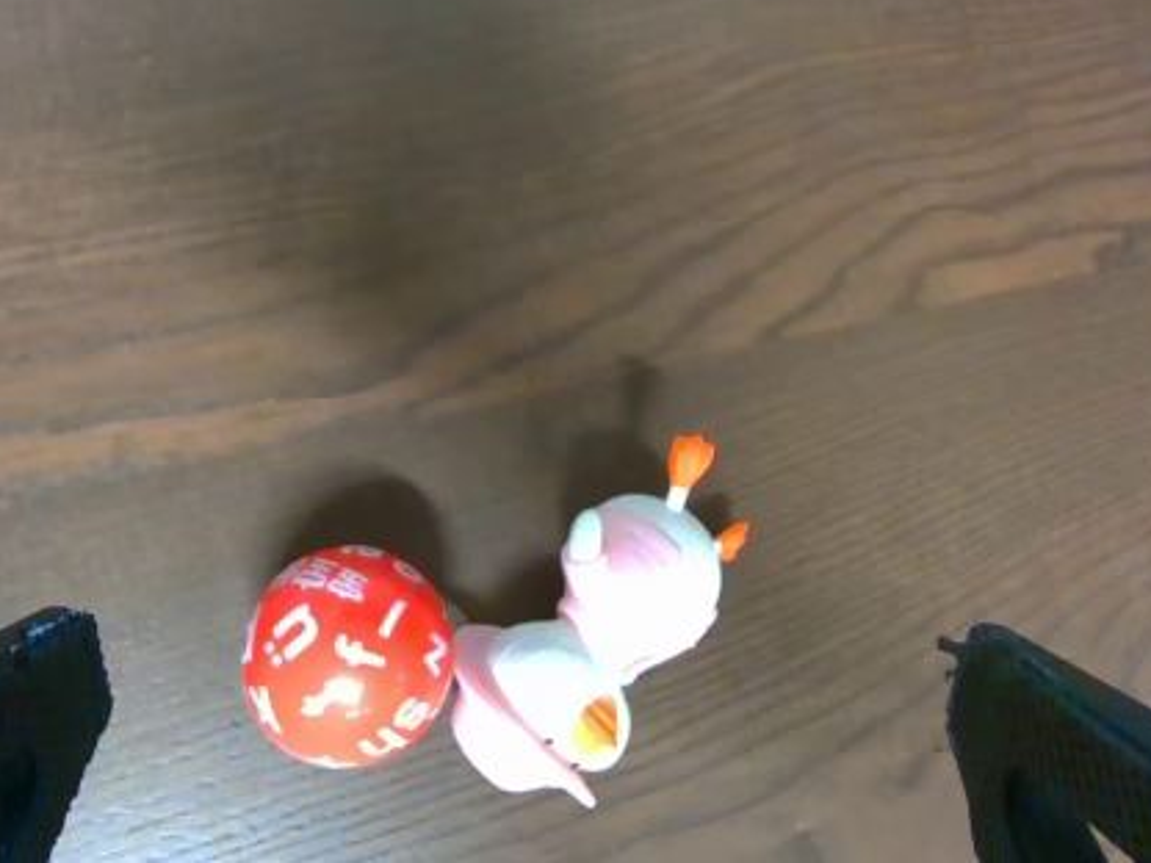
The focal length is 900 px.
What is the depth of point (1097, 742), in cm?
6.8
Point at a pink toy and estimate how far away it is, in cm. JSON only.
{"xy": [543, 670], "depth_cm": 27.6}
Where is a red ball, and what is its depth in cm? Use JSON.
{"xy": [347, 659], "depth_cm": 24.6}
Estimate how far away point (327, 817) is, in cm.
29.5
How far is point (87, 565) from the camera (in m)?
0.296
